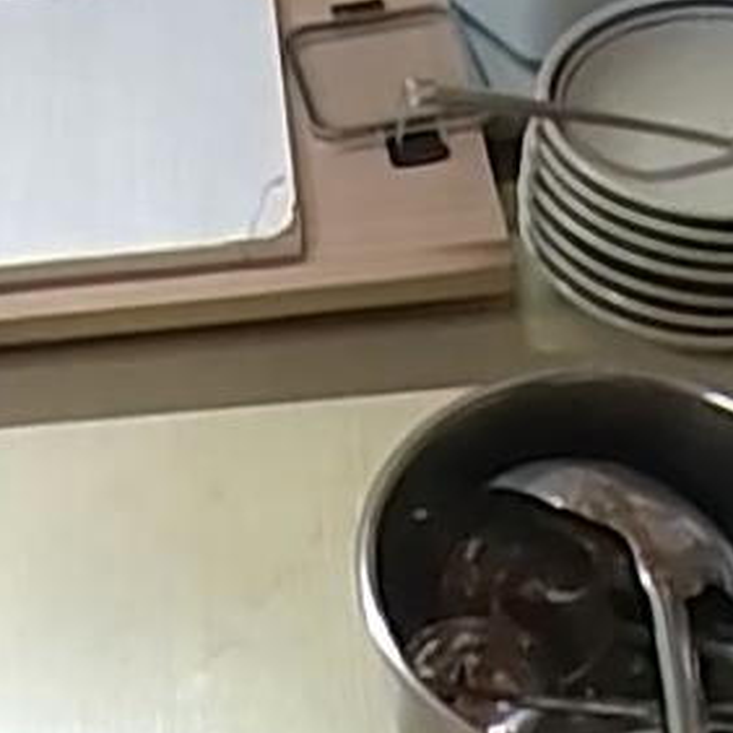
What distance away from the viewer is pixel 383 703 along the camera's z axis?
677 millimetres

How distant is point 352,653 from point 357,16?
0.40 metres

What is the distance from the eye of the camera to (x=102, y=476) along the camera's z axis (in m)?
0.78

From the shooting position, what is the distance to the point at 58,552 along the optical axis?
0.74 m

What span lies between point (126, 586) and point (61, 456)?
8.9cm

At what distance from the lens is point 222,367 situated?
800 millimetres

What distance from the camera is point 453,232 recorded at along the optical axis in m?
0.79

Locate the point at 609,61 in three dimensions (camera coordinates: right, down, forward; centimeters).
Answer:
(12.7, -15.9, 81.2)

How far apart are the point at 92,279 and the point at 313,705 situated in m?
0.24

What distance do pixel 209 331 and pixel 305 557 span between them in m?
0.13

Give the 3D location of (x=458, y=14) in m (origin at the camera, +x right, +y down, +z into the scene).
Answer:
(0.055, -0.211, 0.932)

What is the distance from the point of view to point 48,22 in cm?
91.7

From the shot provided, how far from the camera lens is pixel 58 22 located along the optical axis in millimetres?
916

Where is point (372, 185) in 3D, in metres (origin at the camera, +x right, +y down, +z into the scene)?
(0.004, -0.096, 0.835)

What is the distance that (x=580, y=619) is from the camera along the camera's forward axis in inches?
26.33

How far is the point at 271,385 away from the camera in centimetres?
80.1
